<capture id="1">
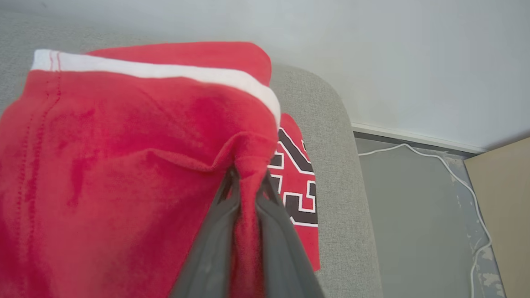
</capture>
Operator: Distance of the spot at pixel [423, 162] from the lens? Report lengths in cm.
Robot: around 97.5 centimetres
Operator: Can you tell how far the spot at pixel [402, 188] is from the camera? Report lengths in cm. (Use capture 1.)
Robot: around 88.9 centimetres
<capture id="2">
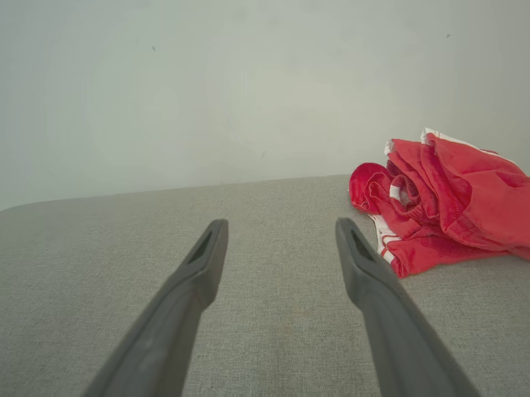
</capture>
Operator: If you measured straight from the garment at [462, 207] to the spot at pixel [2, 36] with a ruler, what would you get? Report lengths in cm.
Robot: around 85.2 centimetres
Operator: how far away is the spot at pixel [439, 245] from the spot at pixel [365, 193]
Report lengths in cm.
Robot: around 10.6 centimetres
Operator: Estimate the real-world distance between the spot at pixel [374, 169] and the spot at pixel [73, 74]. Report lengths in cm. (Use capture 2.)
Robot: around 62.5 centimetres
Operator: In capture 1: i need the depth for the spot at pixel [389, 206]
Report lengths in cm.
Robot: around 83.6 centimetres
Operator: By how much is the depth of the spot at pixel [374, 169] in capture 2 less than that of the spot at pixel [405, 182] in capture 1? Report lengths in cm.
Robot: 55.9 centimetres
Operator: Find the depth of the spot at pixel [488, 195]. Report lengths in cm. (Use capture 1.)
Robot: around 93.4 centimetres
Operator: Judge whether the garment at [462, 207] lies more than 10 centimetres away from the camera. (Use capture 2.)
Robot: yes
